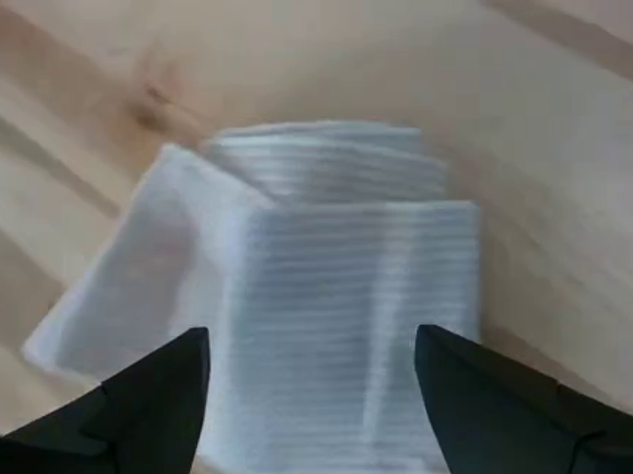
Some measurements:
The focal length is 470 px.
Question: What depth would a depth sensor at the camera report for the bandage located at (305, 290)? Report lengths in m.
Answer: 0.117 metres.

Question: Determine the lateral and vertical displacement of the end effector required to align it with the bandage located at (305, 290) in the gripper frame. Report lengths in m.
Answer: Left 0.002 metres, then up 0.009 metres.

